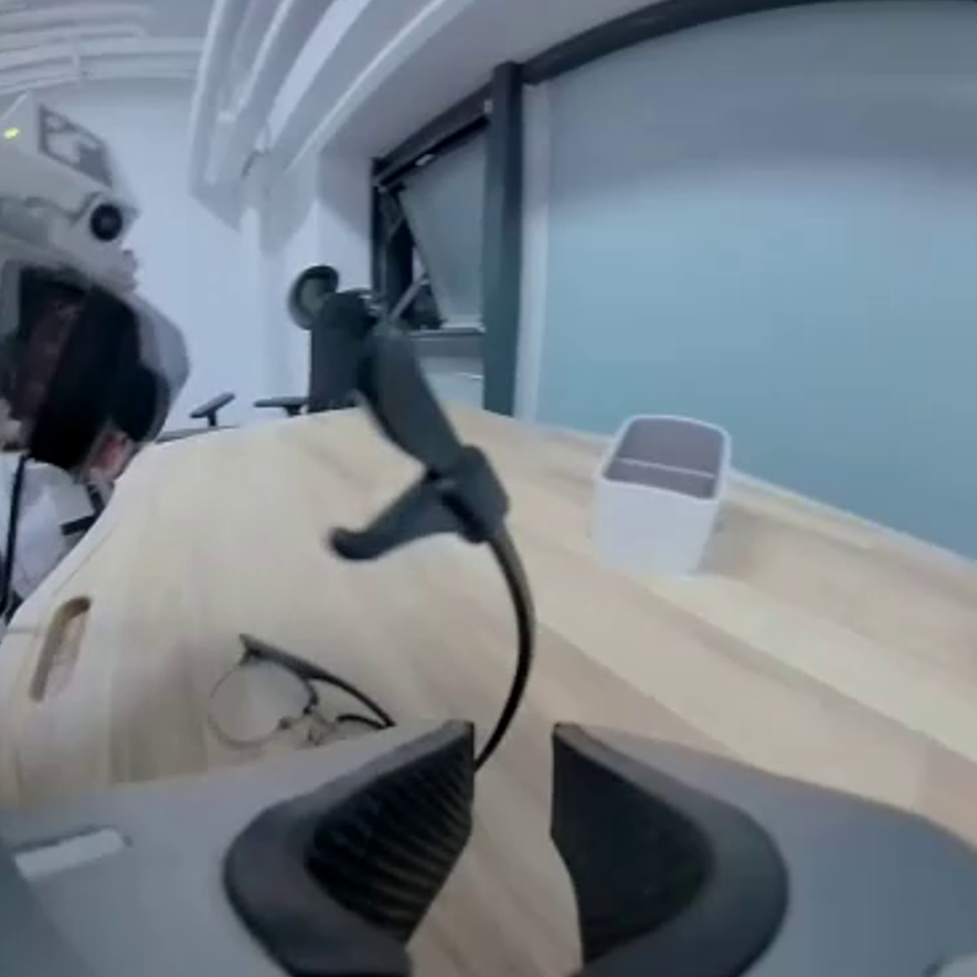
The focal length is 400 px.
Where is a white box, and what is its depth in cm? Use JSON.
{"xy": [661, 533], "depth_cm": 28.0}
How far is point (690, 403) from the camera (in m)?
0.939
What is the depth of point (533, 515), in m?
0.380
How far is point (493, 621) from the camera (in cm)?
23.9
